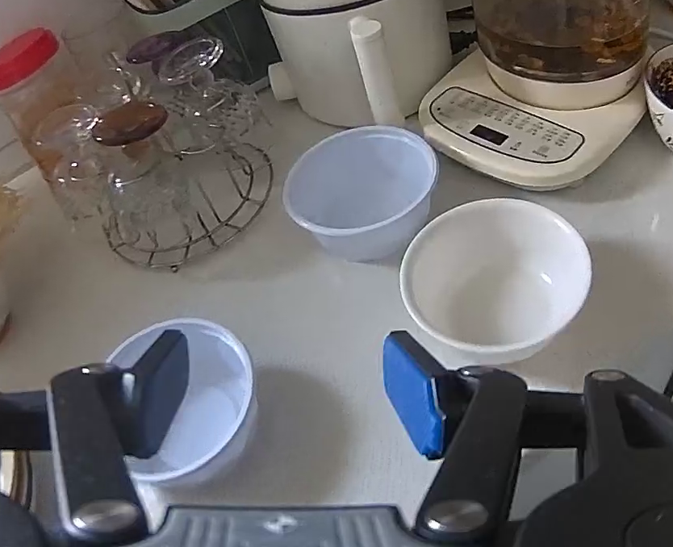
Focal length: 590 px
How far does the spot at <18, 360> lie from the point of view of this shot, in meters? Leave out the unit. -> 0.472
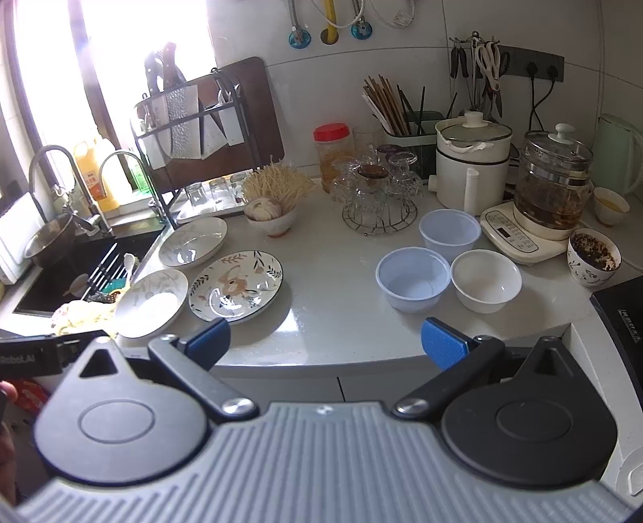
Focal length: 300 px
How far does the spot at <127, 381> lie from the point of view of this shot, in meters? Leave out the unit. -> 0.055
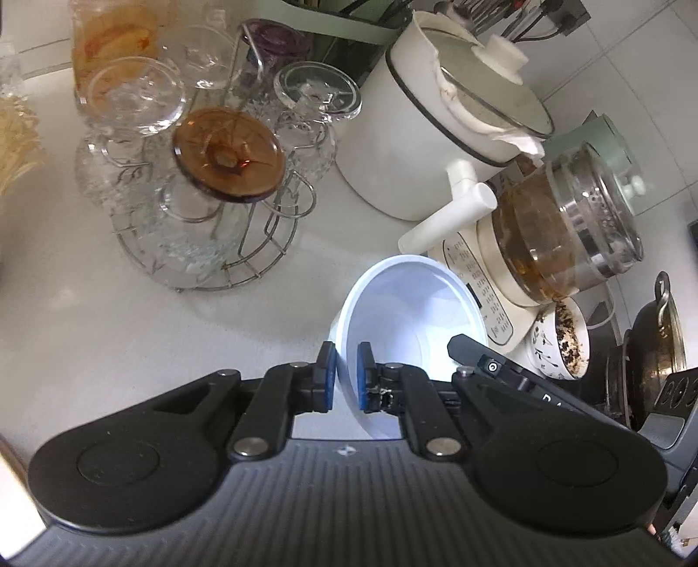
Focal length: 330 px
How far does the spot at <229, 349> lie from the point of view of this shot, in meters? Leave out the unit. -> 0.234
